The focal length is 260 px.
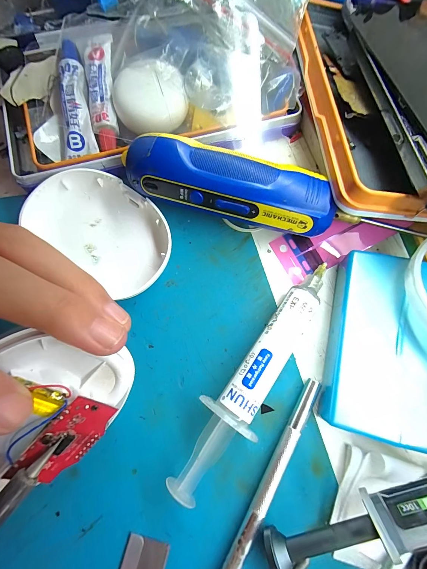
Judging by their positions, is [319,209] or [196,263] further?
[196,263]

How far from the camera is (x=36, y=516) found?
0.403 feet

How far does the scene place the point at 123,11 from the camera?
0.565 ft

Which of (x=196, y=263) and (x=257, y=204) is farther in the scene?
(x=196, y=263)

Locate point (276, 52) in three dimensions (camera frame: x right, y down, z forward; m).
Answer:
(0.039, -0.145, 0.163)

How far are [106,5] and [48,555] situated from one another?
30.6cm

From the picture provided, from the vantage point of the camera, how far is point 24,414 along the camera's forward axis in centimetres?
8.8

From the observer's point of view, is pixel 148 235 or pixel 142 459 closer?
pixel 142 459

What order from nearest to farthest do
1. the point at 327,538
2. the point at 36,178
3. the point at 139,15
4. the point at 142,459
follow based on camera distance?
the point at 327,538 < the point at 142,459 < the point at 36,178 < the point at 139,15

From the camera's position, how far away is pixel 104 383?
113mm

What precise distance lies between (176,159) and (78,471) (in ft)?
0.528

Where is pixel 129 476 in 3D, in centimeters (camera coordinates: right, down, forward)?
(-4.1, 9.4, 12.9)

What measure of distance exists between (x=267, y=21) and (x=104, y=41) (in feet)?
0.344

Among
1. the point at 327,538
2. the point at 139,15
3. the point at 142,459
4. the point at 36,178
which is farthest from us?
the point at 139,15

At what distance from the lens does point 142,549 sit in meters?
0.121

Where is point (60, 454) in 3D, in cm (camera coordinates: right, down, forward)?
(-6.4, 7.1, 11.0)

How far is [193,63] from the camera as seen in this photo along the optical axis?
6.51 inches

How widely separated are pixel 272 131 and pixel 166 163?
0.088 m

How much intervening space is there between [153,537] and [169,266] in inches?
5.19

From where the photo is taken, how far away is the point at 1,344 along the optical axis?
9.0 cm

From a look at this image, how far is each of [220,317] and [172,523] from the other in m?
0.100

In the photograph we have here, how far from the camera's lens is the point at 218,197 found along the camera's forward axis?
136 mm

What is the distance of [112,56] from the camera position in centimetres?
17.4
